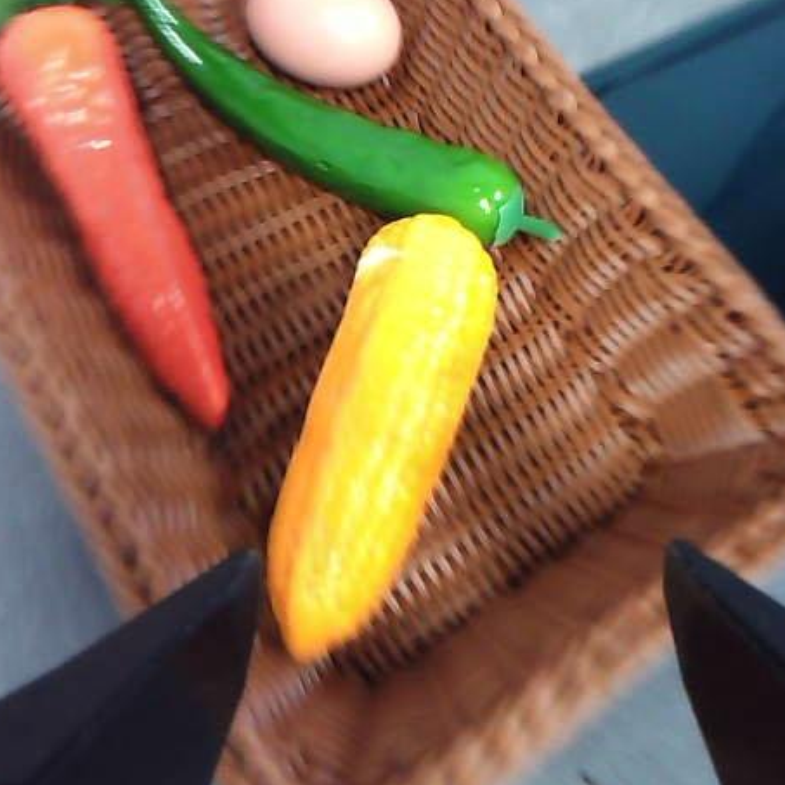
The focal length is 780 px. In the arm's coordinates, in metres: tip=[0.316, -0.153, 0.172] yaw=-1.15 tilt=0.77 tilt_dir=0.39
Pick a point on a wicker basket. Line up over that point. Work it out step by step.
Wicker basket: at (626, 394)
Spot straight below the gripper: (462, 641)
Gap right in the image ≈ 0.059 m
Gap up in the image ≈ 0.083 m
Image right, in the arm's axes = (cos(yaw), sin(yaw)) = (cos(-1.15), sin(-1.15)) = (0.408, -0.913)
Image up, in the arm's axes = (-sin(yaw), cos(yaw)) = (0.913, 0.408)
Move = gap right × image right + gap up × image up = 0.059 × (0.408, -0.913) + 0.083 × (0.913, 0.408) = (0.100, -0.020) m
Goal = tip + move = (0.316, -0.153) + (0.100, -0.020) = (0.416, -0.173) m
Length of the move = √(0.100² + (-0.020)²) = 0.102 m
Lined up before the move (within 0.02 m)? 0.102 ≥ 0.02, so no
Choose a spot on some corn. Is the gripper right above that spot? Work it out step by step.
Corn: at (376, 415)
Spot straight below the gripper: (462, 641)
Gap right in the image ≈ -0.025 m
Gap up in the image ≈ 0.059 m
Image right, in the arm's axes = (cos(yaw), sin(yaw)) = (cos(-1.15), sin(-1.15)) = (0.408, -0.913)
Image up, in the arm's axes = (-sin(yaw), cos(yaw)) = (0.913, 0.408)
Move = gap right × image right + gap up × image up = -0.025 × (0.408, -0.913) + 0.059 × (0.913, 0.408) = (0.044, 0.047) m
Goal = tip + move = (0.316, -0.153) + (0.044, 0.047) = (0.360, -0.106) m
Length of the move = √(0.044² + 0.047²) = 0.064 m
Lined up (within 0.02 m)? 0.064 ≥ 0.02, so no
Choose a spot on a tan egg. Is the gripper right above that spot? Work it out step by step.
Tan egg: at (323, 23)
Spot straight below the gripper: (462, 641)
Gap right in the image ≈ -0.050 m
Gap up in the image ≈ 0.212 m
Image right, in the arm's axes = (cos(yaw), sin(yaw)) = (cos(-1.15), sin(-1.15)) = (0.408, -0.913)
Image up, in the arm's axes = (-sin(yaw), cos(yaw)) = (0.913, 0.408)
Move = gap right × image right + gap up × image up = -0.050 × (0.408, -0.913) + 0.212 × (0.913, 0.408) = (0.173, 0.132) m
Goal = tip + move = (0.316, -0.153) + (0.173, 0.132) = (0.489, -0.021) m
Length of the move = √(0.173² + 0.132²) = 0.218 m
Lined up (within 0.02 m)? 0.218 ≥ 0.02, so no
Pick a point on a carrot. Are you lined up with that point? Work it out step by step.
Carrot: at (113, 205)
Spot straight below the gripper: (462, 641)
Gap right in the image ≈ -0.111 m
Gap up in the image ≈ 0.130 m
Image right, in the arm's axes = (cos(yaw), sin(yaw)) = (cos(-1.15), sin(-1.15)) = (0.408, -0.913)
Image up, in the arm's axes = (-sin(yaw), cos(yaw)) = (0.913, 0.408)
Move = gap right × image right + gap up × image up = -0.111 × (0.408, -0.913) + 0.130 × (0.913, 0.408) = (0.073, 0.154) m
Goal = tip + move = (0.316, -0.153) + (0.073, 0.154) = (0.389, 0.001) m
Length of the move = √(0.073² + 0.154²) = 0.170 m
Lined up (within 0.02 m)? 0.170 ≥ 0.02, so no
